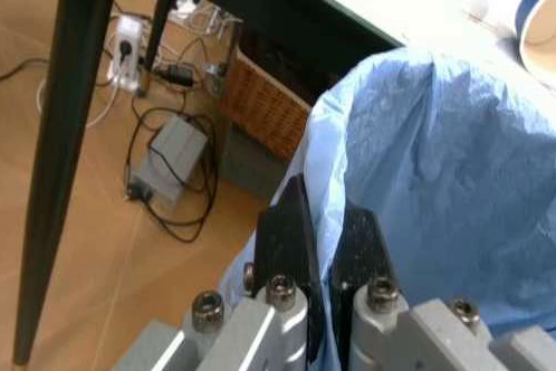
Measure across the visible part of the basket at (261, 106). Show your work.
Actual span ≈ 17.9 cm
Endpoints: (242, 131), (280, 83)
Apparent span = √((280 − 242)² + (131 − 83)²) = 61 px
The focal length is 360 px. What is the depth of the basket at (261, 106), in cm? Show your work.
Depth = focal length × actual span ÷ apparent span = 360 × 17.9 ÷ 61 = 105.6 cm
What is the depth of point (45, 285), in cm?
54.3
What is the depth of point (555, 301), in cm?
20.6
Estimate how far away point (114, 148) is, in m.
1.06
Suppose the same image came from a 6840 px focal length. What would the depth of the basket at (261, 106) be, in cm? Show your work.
Depth = focal length × actual span ÷ apparent span = 6840 × 17.9 ÷ 61 = 2007.1 cm
